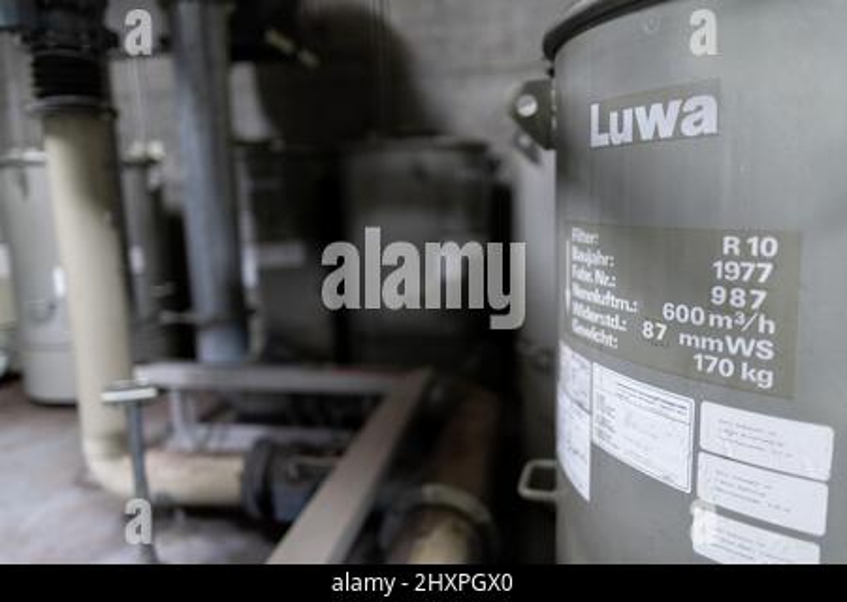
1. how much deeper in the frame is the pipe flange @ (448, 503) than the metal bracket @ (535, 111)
Estimated 39.4 cm.
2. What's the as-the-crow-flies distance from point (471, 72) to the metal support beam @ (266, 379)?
I'd say 132.8 cm.
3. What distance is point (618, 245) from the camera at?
Looks like 76.1 cm.
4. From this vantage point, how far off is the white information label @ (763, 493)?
Around 70.0 cm.
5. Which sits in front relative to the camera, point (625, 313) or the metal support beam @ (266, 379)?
Point (625, 313) is nearer.
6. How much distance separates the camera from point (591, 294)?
Maybe 80.0 cm.
